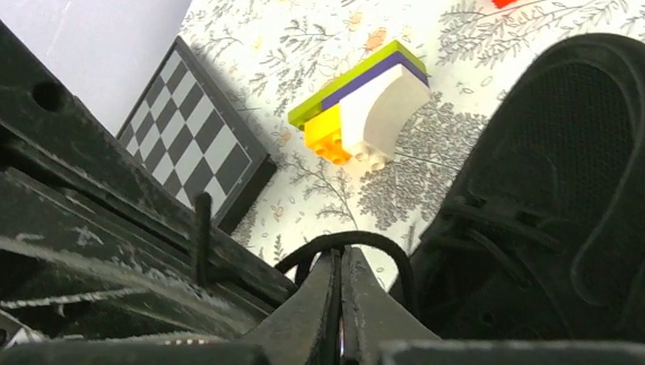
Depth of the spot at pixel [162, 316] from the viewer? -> 136 millimetres
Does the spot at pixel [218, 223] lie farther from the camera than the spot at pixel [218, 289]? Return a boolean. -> True
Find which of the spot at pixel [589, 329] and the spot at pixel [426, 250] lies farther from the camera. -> The spot at pixel [426, 250]
